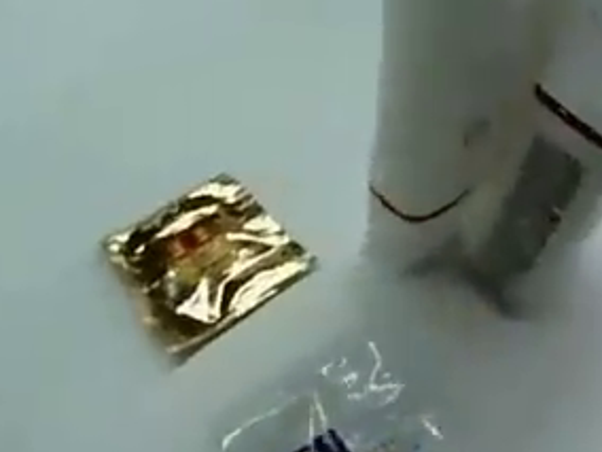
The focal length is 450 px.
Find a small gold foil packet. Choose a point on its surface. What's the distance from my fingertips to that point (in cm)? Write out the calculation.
Where the fingertips would meet: pixel (245, 439), depth ~ 12.4 cm
Small gold foil packet: pixel (210, 255), depth ~ 16.9 cm
Ahead = object depth - fingertip depth = 16.9 - 12.4 = 4.5 cm
Right of the fingertips ~ -1.4 cm
Down from the fingertips ~ -5.4 cm
Straight-line distance = sqrt(ahead**2 + right**2 + down**2) = sqrt(4.5**2 + (-1.4)**2 + (-5.4)**2) = 7.2 cm
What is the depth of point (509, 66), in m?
0.085
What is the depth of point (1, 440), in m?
0.134
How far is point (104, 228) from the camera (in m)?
0.184
